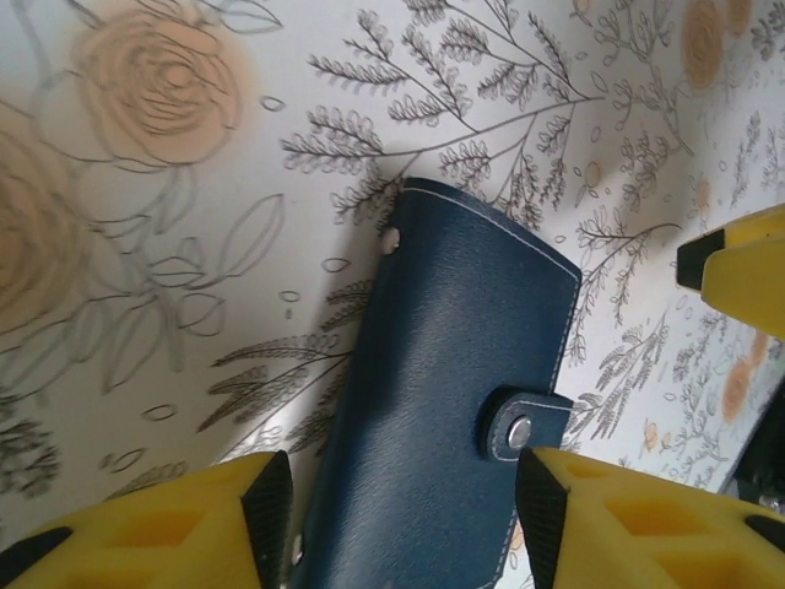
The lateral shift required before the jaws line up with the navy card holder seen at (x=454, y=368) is 1.2 cm to the right.
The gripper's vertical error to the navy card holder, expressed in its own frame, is 0.4 cm up.
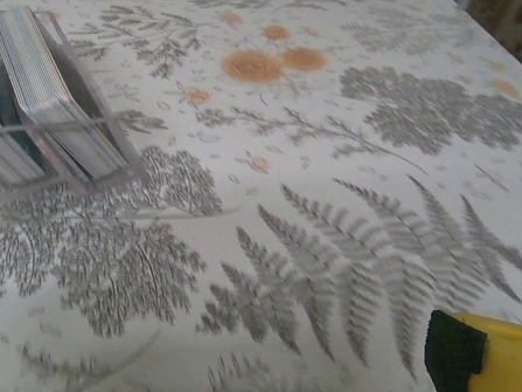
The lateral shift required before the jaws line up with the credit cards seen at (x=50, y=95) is 6.0 cm to the left.
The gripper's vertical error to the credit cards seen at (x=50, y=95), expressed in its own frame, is 2.0 cm up.
